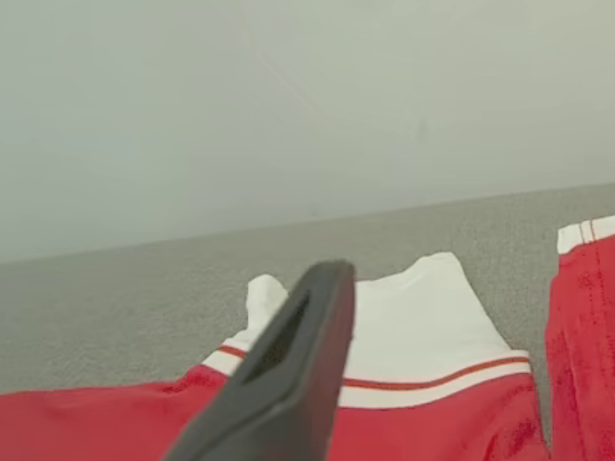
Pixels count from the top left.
Q1. As seen in the photo, which lies farther from the camera: the point at (x=12, y=326) or the point at (x=312, y=40)?
A1. point at (x=312, y=40)

Q2. I'd like to know the distance between the point at (x=483, y=422) and the point at (x=312, y=40). Measure in cm. Number only.
A2. 41.7

Q3. How far away does the point at (x=209, y=283) sit from the point where this was shot in cm? Number only.
A3. 48.1

Q4. Tell me how far it is between the point at (x=188, y=359) and the point at (x=12, y=326). Measure in cm. Number only.
A4. 14.1

